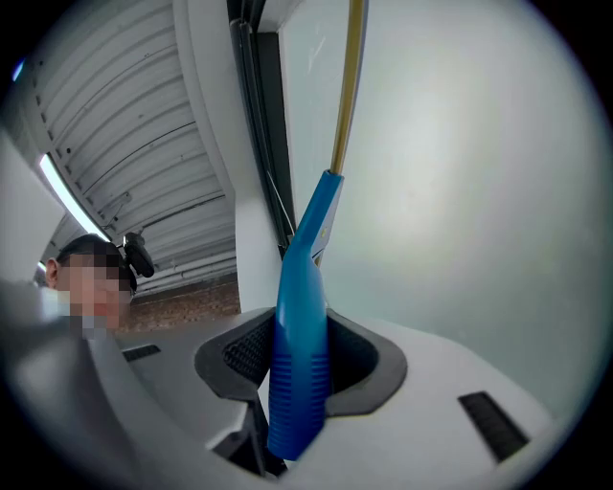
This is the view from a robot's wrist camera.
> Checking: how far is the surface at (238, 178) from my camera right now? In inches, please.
Roughly 42.6 in from the viewpoint.
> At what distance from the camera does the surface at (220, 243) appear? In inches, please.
It's roughly 75.7 in from the lens.
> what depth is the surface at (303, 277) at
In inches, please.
About 3.6 in from the camera.
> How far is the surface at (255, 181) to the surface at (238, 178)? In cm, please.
About 14.7 cm, straight-line.
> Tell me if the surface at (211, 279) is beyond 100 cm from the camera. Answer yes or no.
yes
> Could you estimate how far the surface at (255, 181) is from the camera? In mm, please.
Depth: 1154 mm.
